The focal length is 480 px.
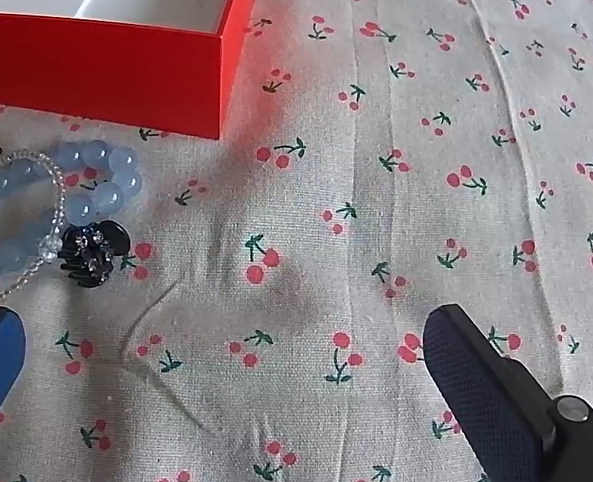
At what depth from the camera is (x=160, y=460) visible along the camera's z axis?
13.4cm

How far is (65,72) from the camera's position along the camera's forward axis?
0.155m

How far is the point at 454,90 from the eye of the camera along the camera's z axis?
0.684 feet

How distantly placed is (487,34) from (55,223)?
0.230 m

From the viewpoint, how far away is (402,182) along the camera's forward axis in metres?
0.188

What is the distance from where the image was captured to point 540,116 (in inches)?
8.39

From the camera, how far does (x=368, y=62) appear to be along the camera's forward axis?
0.677ft

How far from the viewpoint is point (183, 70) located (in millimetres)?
151

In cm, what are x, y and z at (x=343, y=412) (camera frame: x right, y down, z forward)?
(1.6, 5.6, 14.8)

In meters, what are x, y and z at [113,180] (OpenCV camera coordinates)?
(-0.071, -0.023, 0.175)

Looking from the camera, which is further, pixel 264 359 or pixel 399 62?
pixel 399 62

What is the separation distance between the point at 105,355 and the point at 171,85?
98mm

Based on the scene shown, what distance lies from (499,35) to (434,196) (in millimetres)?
115

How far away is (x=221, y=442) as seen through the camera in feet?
0.458

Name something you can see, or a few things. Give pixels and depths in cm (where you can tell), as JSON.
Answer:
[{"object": "bedspread", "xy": [474, 115], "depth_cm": 20.6}, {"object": "blue bead bracelet", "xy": [42, 209]}]

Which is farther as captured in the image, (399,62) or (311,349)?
(399,62)

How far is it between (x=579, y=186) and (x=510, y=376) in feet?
0.531

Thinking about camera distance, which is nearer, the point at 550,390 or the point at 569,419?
the point at 569,419
